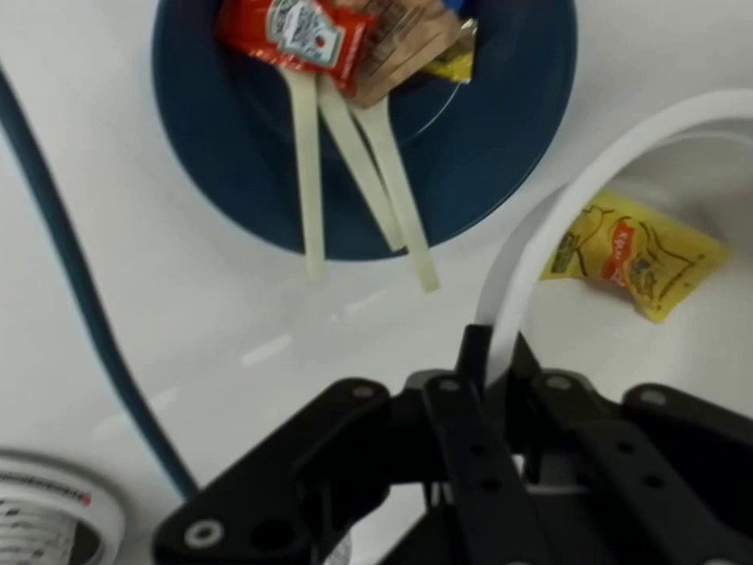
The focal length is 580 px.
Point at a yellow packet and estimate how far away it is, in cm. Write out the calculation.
Position in the image: (635, 255)
Edges: (624, 290), (658, 211)
Size in pixels = √((658 − 624)² + (290 − 211)²) = 86 px
Physical size ≈ 3.0 cm
Depth = focal length × physical size ÷ size in pixels = 580 × 3.0 ÷ 86 = 20.2 cm
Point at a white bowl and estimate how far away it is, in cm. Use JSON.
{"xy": [741, 354], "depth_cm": 20.6}
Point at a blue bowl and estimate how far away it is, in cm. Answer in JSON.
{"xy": [498, 165], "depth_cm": 29.1}
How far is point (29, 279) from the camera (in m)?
0.359
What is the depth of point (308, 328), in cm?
42.9
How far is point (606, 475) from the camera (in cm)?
8.9
